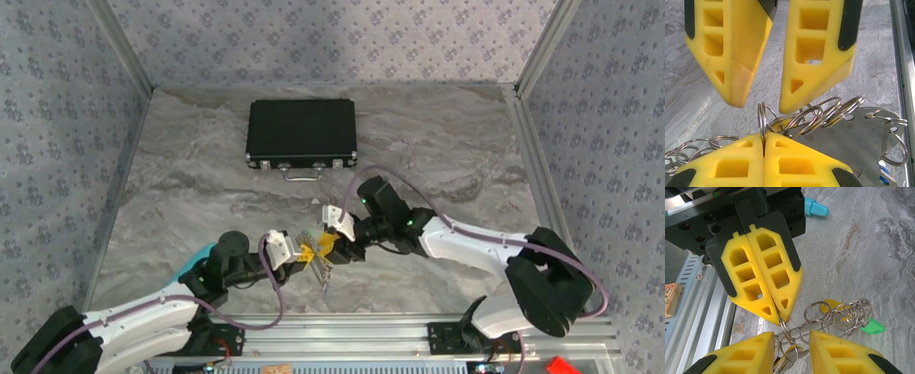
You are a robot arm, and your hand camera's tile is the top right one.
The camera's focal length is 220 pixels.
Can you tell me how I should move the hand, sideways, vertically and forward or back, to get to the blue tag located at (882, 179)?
0.066 m right / 0.036 m down / 0.012 m forward.
